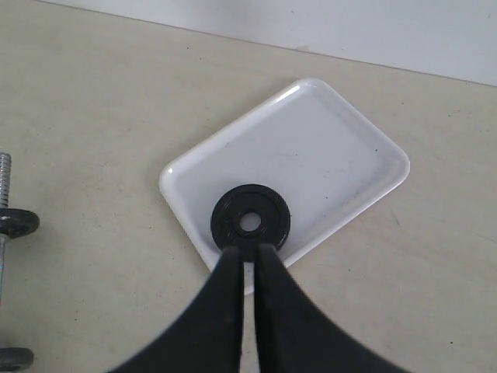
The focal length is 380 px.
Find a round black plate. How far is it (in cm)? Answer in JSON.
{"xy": [244, 200], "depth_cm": 46.3}
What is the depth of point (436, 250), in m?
0.414
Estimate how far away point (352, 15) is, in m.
0.493
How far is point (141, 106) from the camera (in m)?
0.581
